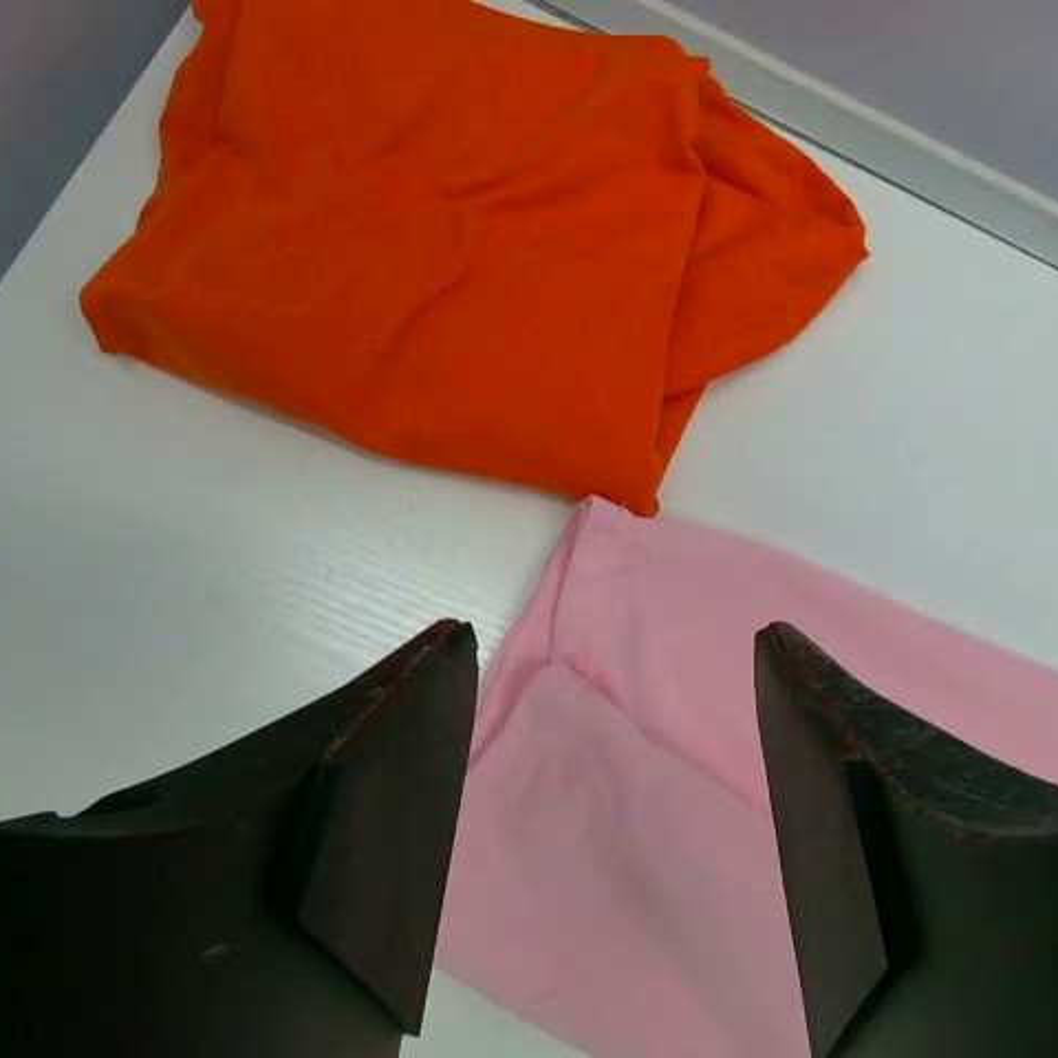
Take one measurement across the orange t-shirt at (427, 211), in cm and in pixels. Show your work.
True span ≈ 27.1 cm
Opposite edges: (167, 113), (779, 343)
Apparent span = √((779 − 167)² + (343 − 113)²) = 654 px
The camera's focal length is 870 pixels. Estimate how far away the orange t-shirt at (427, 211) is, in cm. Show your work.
Distance from the camera = focal length × true span ÷ apparent span = 870 × 27.1 ÷ 654 = 36.1 cm
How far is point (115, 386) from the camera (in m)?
0.339
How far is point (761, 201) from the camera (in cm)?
38.1
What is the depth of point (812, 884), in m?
0.088
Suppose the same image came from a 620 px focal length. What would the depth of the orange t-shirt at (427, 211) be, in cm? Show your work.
Distance from the camera = focal length × true span ÷ apparent span = 620 × 27.1 ÷ 654 = 25.7 cm
